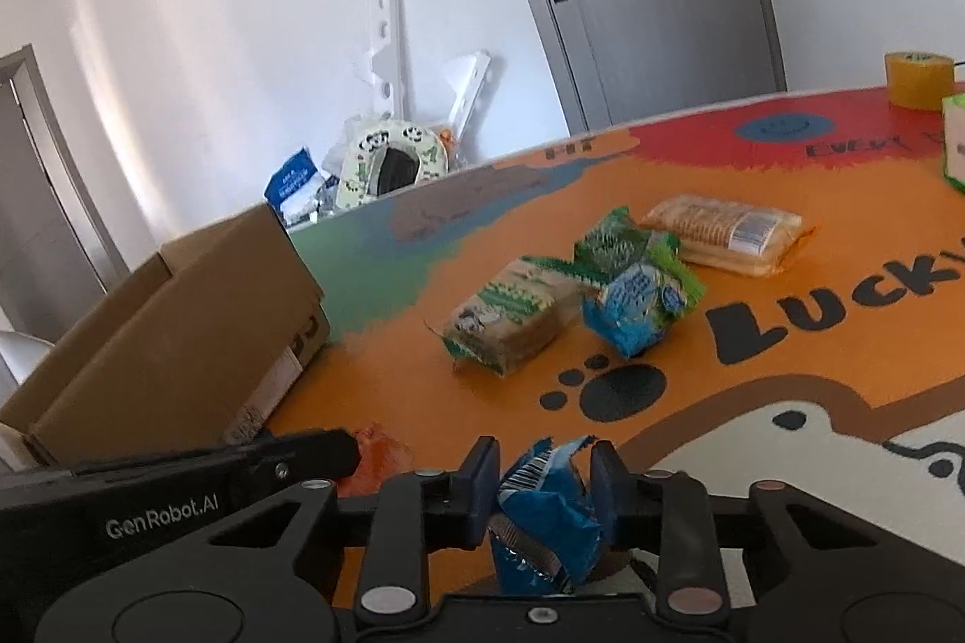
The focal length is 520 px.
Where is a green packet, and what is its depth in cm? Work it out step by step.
Position in the image: (526, 304)
Opposite edges: (463, 358), (576, 264)
Apparent size = √((576 - 463)² + (358 - 264)²) = 147 px
True size ≈ 7.5 cm
Depth = focal length · true size / apparent size = 520 · 7.5 / 147 = 26.5 cm
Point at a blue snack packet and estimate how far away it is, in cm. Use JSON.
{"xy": [546, 535], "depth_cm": 11.3}
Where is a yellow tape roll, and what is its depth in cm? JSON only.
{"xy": [918, 77], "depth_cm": 36.1}
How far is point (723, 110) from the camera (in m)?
0.500
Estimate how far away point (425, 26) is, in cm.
164.2
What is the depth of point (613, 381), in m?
0.219
